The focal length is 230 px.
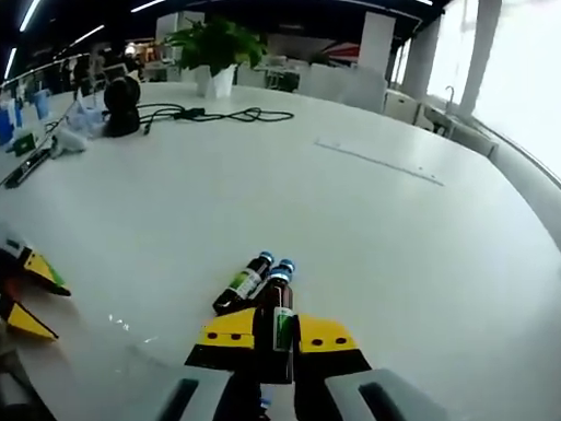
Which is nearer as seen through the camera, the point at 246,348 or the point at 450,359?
the point at 246,348

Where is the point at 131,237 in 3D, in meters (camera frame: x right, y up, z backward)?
(-0.159, -0.031, -0.209)

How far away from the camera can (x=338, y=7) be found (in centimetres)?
356.0

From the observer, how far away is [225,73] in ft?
2.432

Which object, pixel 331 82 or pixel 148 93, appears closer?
pixel 148 93

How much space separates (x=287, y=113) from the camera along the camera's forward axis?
0.647 metres

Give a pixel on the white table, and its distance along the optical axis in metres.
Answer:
(384, 227), 0.270 metres

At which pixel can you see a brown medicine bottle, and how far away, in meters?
(278, 315), 0.101 meters

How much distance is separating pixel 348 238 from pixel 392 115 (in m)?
2.838

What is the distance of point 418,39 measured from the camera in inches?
124.09

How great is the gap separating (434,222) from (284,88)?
372.2cm

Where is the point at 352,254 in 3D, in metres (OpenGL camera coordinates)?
(0.075, -0.046, -0.231)

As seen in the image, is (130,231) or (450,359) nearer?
(450,359)

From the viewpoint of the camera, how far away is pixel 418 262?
0.739ft

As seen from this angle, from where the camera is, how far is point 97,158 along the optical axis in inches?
13.29

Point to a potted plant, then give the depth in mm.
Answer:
[213, 47], 601 mm

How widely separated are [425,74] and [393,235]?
4.334 meters

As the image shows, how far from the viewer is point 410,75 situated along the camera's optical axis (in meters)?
3.692

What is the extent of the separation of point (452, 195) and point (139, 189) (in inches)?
21.63

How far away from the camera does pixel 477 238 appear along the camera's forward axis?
267 millimetres
